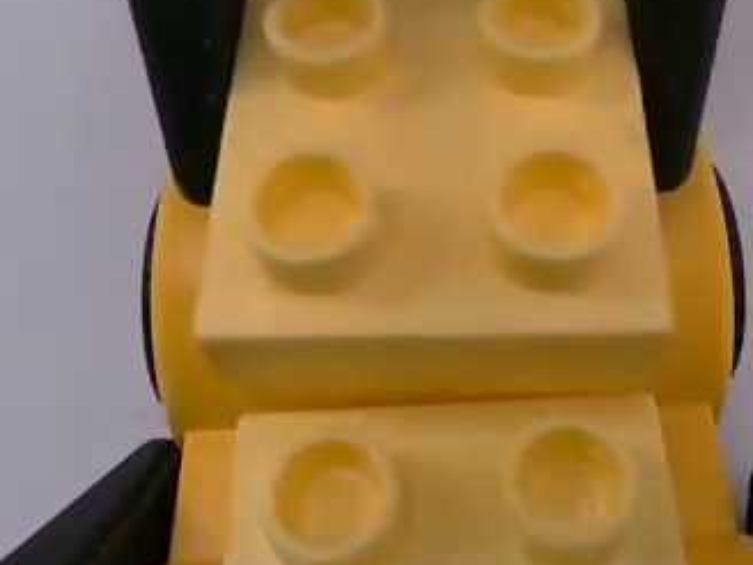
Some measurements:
Input: In the gripper's frame, what is the left/right and up/down move toward the raised block @ x=432, y=127?
A: left 3 mm; down 44 mm
B: left 3 mm; up 44 mm
Output: B
